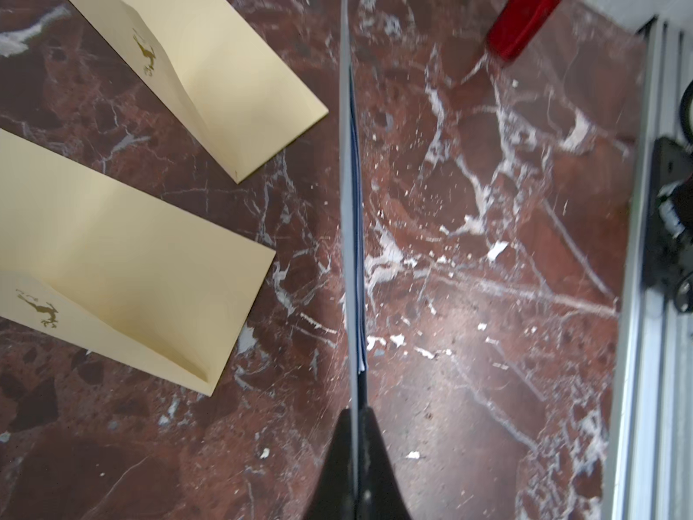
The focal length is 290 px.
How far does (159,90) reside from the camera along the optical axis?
0.254 metres

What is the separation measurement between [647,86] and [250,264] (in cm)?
56.5

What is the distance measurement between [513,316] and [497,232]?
0.079 meters

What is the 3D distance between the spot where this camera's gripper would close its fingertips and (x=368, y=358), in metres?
0.148

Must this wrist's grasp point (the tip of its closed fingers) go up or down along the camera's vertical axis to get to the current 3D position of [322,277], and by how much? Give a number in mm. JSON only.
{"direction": "up", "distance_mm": 36}

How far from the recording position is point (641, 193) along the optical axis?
33.4 centimetres

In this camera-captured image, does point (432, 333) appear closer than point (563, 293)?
Yes

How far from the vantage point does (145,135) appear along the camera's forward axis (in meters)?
0.251

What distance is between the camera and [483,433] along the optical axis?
24.3 cm

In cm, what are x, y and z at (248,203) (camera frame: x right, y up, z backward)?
(-8.3, 4.5, -25.3)

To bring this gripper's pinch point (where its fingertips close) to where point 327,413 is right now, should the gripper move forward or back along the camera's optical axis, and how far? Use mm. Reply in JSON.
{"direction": "forward", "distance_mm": 131}

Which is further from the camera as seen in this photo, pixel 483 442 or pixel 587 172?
pixel 587 172

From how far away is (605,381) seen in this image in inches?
10.70

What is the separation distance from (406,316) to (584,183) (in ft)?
0.880

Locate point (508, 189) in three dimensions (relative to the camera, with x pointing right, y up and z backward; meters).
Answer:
(0.174, 0.071, -0.304)

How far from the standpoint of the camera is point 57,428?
198 millimetres

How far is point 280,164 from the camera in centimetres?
26.6

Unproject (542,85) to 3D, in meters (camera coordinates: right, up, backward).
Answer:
(0.244, 0.202, -0.348)

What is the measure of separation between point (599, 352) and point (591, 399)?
0.147 feet

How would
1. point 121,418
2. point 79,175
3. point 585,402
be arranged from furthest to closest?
point 585,402, point 79,175, point 121,418

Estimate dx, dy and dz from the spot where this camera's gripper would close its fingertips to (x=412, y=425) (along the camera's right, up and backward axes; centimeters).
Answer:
(4.9, -7.5, -13.9)

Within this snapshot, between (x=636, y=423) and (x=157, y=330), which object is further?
(x=636, y=423)

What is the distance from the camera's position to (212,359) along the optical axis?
8.69 inches

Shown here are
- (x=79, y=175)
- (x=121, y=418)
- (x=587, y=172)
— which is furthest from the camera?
(x=587, y=172)

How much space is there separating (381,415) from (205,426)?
130mm

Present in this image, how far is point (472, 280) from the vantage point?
27.2cm

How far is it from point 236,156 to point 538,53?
391 mm
